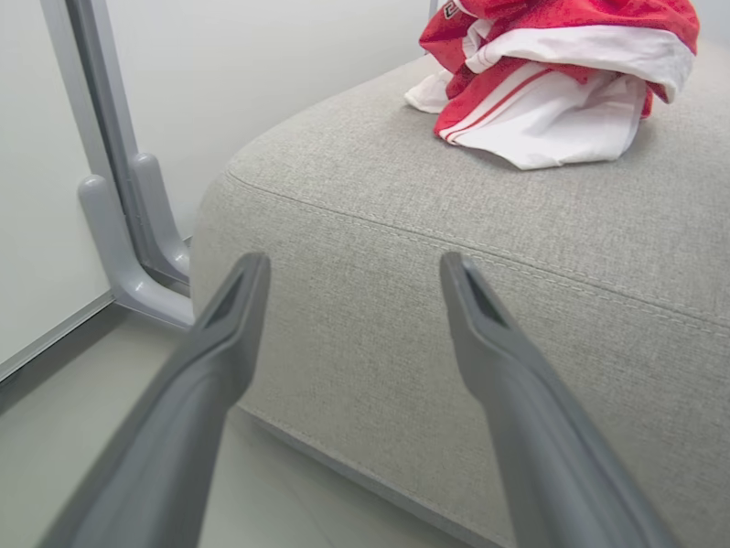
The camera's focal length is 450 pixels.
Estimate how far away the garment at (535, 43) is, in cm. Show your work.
Real span ≈ 18.8 cm
Endpoints: (421, 43), (695, 43)
Span in the image = 695 - 421 = 274 px
Depth = focal length × real span / span in the image = 450 × 18.8 / 274 = 30.9 cm
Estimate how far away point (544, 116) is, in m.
0.301
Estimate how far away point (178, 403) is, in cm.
7.0
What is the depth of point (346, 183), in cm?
31.2
